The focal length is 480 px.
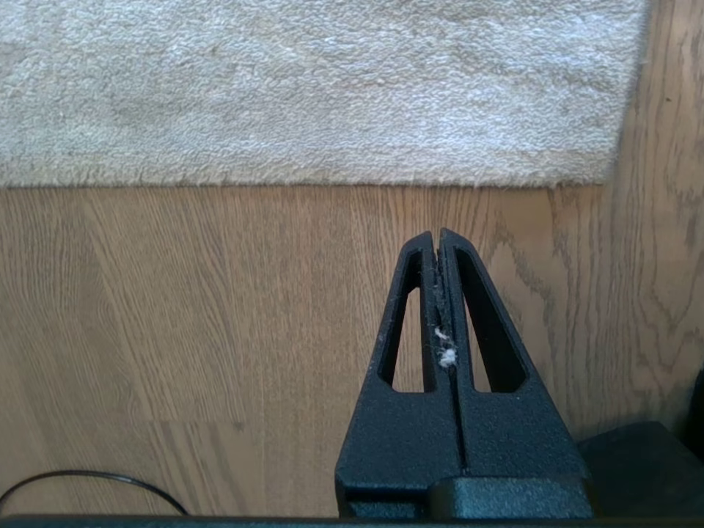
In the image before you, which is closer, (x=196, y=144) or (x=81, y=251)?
(x=196, y=144)

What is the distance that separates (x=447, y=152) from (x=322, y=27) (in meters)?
0.140

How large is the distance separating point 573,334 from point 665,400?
0.468 feet

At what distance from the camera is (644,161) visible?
0.401m

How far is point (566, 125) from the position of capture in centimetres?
37.6

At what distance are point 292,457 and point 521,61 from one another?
0.489 m

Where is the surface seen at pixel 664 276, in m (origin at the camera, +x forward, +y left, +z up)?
(0.440, -0.307, -0.012)

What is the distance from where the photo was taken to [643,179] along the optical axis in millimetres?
407

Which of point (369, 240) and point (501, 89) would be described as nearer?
point (501, 89)

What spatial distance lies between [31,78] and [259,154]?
197mm

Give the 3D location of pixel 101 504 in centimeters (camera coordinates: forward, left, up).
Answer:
(63.5, 31.9, -30.9)

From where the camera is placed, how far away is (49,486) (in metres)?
0.635

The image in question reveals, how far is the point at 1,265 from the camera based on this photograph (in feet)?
1.693

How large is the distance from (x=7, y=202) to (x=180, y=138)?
7.70 inches

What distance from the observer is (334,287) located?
481 millimetres

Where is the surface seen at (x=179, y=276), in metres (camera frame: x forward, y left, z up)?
(0.495, 0.171, -0.013)

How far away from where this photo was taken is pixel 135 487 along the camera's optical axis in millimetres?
622

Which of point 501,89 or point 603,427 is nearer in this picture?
point 501,89

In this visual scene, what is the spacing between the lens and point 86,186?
0.468m

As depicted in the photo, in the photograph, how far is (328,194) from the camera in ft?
1.453

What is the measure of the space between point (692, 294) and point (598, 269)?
4.01 inches
